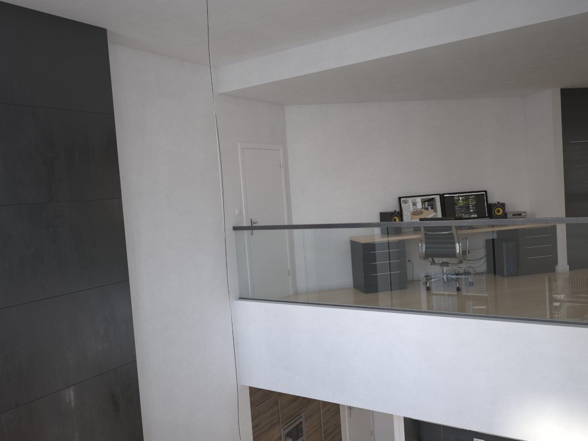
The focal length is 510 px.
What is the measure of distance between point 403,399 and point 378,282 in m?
1.18

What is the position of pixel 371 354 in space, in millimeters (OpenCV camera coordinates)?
(796, 1382, 5247)

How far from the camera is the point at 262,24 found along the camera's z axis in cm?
462

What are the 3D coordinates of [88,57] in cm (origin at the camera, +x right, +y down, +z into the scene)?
(-172, -137, 428)

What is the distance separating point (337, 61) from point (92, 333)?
136 inches

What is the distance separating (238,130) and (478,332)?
365cm

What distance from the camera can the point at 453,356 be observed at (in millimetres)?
4771

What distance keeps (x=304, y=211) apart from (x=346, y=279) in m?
2.10

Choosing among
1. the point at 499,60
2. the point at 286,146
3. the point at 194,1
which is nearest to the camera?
the point at 194,1

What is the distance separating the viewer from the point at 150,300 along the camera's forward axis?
5.15 m

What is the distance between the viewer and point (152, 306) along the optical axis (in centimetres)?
517

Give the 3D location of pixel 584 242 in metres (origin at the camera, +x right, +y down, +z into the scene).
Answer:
(2.39, 0.18, 4.19)

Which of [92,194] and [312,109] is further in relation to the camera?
[312,109]

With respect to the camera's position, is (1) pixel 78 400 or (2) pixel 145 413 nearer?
(1) pixel 78 400

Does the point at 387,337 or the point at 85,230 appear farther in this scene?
the point at 387,337

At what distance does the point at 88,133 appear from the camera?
4.25 metres

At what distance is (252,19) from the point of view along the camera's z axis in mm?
4464

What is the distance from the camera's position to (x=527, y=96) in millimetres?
7920

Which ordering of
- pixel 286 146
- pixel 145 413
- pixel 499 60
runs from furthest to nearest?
pixel 286 146 > pixel 499 60 > pixel 145 413

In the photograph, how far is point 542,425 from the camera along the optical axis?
4.39 m

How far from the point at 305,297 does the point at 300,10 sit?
3021 mm

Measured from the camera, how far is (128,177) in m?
4.97

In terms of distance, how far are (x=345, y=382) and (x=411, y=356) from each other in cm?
85
